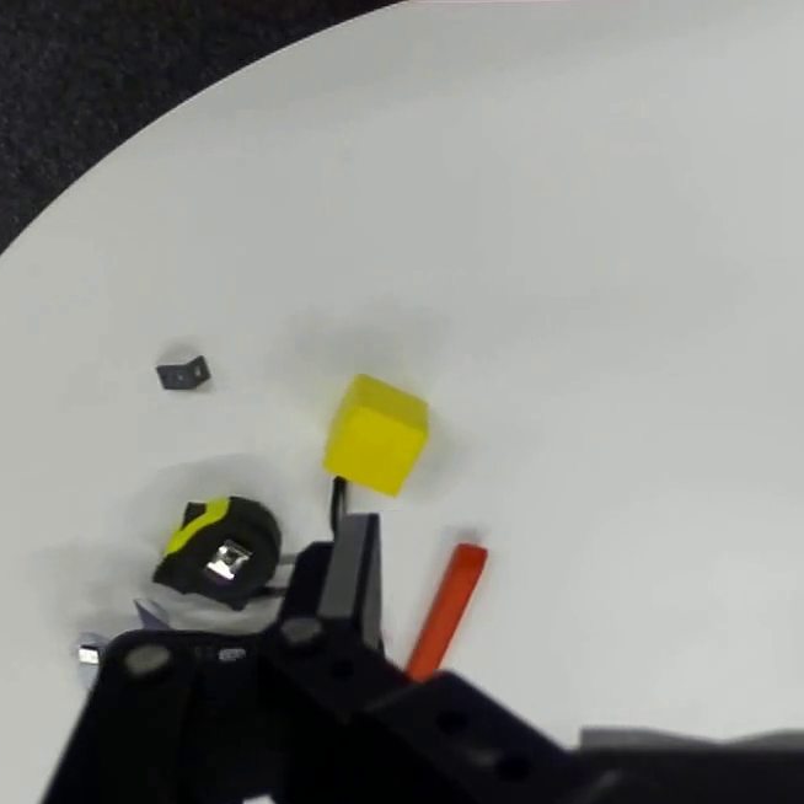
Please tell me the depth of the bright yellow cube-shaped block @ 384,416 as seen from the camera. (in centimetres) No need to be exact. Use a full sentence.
The camera sees the bright yellow cube-shaped block @ 384,416 at a depth of 50 cm.
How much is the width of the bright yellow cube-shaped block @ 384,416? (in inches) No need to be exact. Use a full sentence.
The bright yellow cube-shaped block @ 384,416 is roughly 2 in across.
